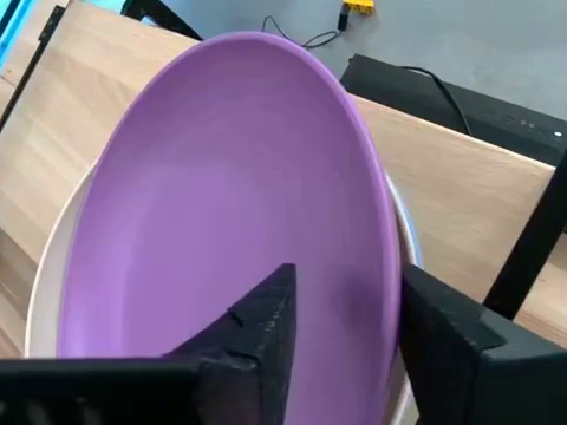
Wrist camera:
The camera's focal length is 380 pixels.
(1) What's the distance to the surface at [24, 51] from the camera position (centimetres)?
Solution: 64.9
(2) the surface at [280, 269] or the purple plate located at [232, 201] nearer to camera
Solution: surface at [280, 269]
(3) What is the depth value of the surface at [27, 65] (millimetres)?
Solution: 636
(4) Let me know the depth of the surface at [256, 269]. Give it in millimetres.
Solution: 167
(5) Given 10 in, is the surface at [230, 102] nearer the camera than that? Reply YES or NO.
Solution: YES.
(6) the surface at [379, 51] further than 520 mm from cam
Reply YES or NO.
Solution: YES.
